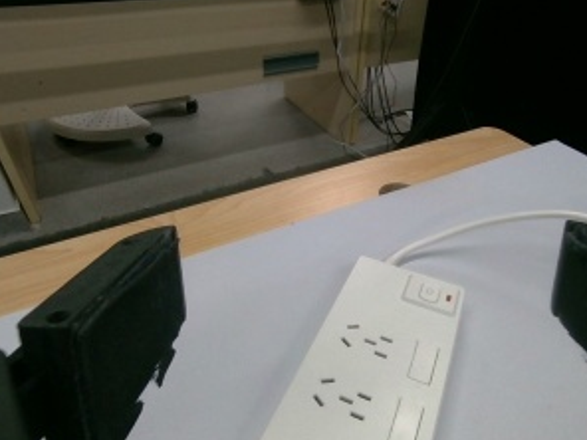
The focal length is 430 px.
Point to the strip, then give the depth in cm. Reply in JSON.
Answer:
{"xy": [369, 387], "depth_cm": 25.1}

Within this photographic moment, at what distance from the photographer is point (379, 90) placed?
170.6 centimetres

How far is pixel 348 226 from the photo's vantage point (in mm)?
406

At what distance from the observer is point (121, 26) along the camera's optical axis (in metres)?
1.19

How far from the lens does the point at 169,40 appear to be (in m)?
1.27

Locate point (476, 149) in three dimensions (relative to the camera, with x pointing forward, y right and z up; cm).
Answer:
(56.6, 24.9, 9.5)

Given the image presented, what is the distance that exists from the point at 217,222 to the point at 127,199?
1178 mm

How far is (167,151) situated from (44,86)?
0.59 metres

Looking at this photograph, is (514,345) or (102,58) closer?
(514,345)

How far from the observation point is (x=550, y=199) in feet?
1.46

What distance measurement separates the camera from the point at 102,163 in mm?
1692

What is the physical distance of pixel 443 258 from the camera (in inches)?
14.67

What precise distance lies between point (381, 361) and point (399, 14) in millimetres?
1559

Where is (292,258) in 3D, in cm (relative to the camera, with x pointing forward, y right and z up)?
(37.3, 0.0, -3.3)

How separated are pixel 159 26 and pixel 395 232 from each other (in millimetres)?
1108

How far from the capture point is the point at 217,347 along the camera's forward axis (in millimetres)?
302

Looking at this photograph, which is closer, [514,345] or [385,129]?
[514,345]

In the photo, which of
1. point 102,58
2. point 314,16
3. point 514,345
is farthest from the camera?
point 314,16
